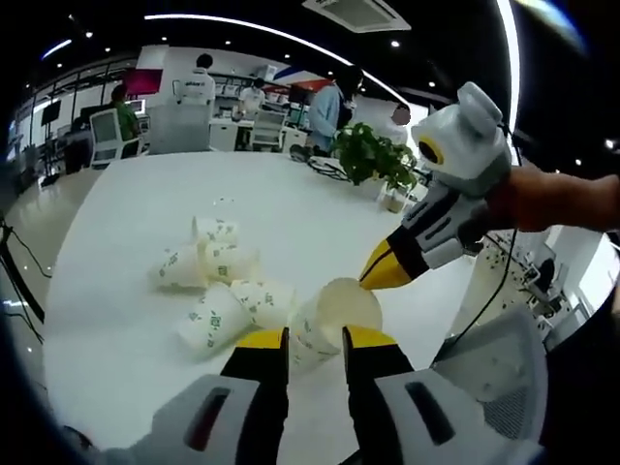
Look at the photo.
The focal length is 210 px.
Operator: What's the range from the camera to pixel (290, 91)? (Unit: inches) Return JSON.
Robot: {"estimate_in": 132.1}
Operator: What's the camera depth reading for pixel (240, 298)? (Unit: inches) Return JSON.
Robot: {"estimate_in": 9.3}
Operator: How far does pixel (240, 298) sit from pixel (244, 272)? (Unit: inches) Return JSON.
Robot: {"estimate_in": 2.1}
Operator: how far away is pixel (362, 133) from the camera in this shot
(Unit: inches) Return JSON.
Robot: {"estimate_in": 30.3}
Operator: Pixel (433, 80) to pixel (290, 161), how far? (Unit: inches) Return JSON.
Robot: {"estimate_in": 187.6}
